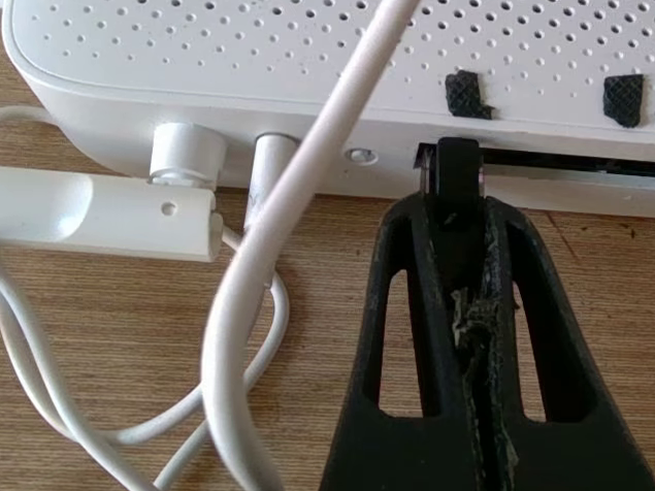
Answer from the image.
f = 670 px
| sensor-to-spot at (x=372, y=211) distance | 16 cm. |
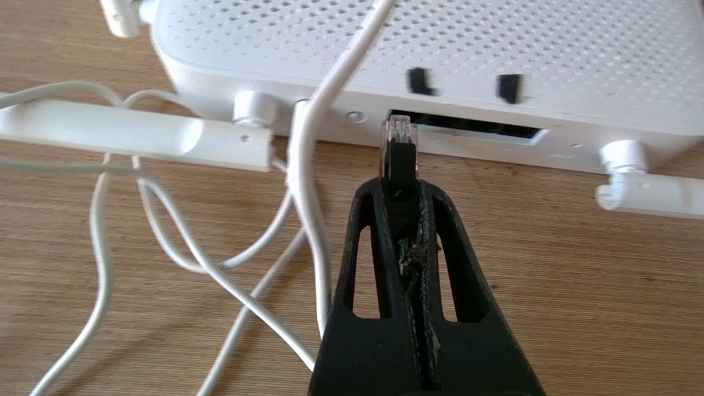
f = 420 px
| sensor-to-spot at (x=30, y=170) distance | 16 cm. |
